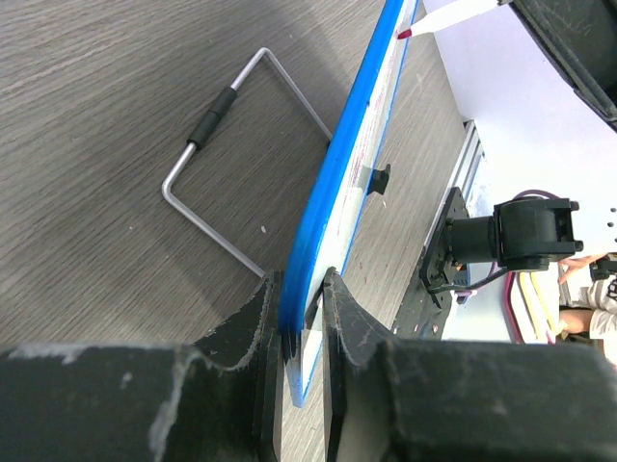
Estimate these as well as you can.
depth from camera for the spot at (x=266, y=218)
The estimated depth of the spot at (x=266, y=218) from the camera is 27.6 cm.
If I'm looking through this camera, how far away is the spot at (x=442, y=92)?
The spot at (x=442, y=92) is at a depth of 61.1 cm.
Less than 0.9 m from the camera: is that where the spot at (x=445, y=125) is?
yes
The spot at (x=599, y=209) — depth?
The distance from the camera to the spot at (x=599, y=209) is 41.7 cm.
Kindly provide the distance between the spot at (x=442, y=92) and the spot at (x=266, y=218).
The 3D distance between the spot at (x=442, y=92) and the spot at (x=266, y=218) comes to 47.0 cm.
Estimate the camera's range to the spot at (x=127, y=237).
The spot at (x=127, y=237) appears at a camera distance of 19.7 cm.
